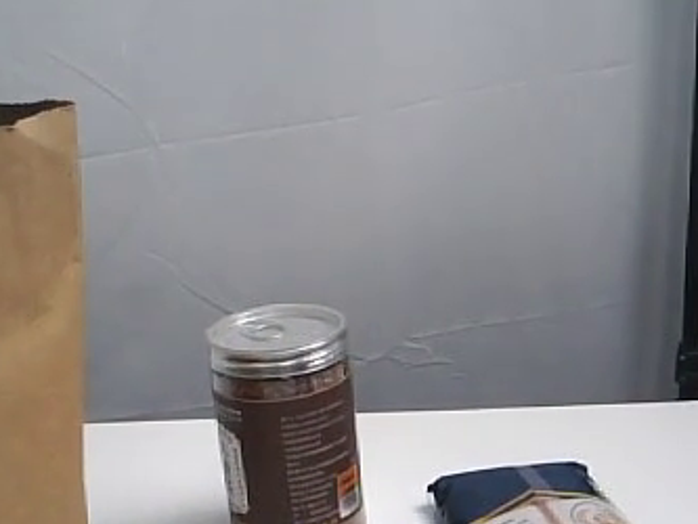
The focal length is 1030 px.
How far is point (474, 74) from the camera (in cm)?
88.2
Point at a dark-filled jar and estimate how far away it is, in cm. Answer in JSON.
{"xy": [288, 439], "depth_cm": 51.5}
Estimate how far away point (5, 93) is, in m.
0.898
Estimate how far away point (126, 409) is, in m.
1.012
